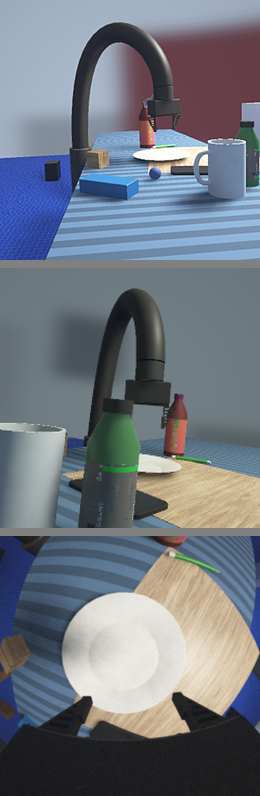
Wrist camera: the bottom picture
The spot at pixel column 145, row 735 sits 23.9 centimetres from the camera.
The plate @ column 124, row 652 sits 17.5 centimetres from the camera.
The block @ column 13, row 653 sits 12.8 centimetres from the camera.
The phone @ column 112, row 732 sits 22.2 centimetres from the camera.
